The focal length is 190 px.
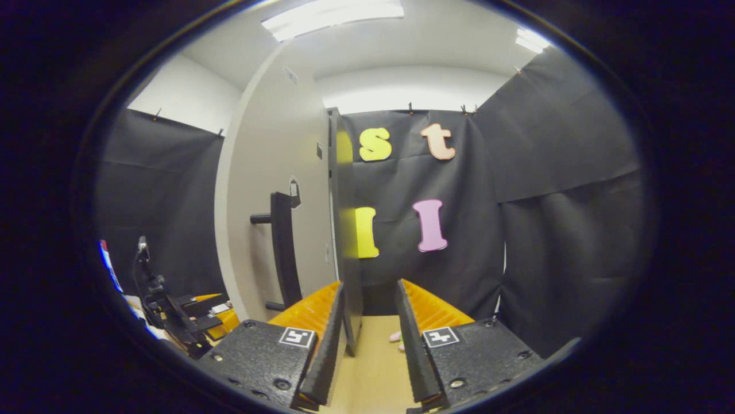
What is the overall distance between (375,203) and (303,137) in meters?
0.724

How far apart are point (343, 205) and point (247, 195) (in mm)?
377

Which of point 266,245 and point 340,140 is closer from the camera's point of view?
point 266,245

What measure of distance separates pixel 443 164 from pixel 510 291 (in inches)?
34.82

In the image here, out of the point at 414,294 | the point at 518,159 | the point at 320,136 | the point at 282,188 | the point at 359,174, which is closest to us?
the point at 414,294

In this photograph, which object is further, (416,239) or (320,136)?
(416,239)

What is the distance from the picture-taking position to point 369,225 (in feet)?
3.154

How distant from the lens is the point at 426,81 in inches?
38.83

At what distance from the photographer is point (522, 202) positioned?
63.7 centimetres

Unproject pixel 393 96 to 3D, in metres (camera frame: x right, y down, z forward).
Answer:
(0.172, -0.917, 1.057)

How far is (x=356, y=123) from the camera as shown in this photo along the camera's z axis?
1.069 metres

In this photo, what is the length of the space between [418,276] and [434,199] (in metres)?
0.450

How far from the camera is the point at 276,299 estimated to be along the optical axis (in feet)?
0.496

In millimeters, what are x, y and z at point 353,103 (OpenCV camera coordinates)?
(-110, -877, 1110)

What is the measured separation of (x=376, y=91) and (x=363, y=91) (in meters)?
0.101

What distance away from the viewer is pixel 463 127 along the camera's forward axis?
0.896 meters

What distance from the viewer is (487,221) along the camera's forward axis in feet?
2.665

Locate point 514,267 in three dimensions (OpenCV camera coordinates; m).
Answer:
(0.749, 0.324, 0.686)

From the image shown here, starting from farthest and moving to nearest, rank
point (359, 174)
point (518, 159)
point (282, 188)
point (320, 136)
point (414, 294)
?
point (359, 174)
point (518, 159)
point (320, 136)
point (282, 188)
point (414, 294)

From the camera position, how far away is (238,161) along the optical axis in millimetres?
117

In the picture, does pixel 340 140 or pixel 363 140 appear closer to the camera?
pixel 340 140

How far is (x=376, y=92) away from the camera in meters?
1.079

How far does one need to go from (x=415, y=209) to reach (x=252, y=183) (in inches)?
33.10
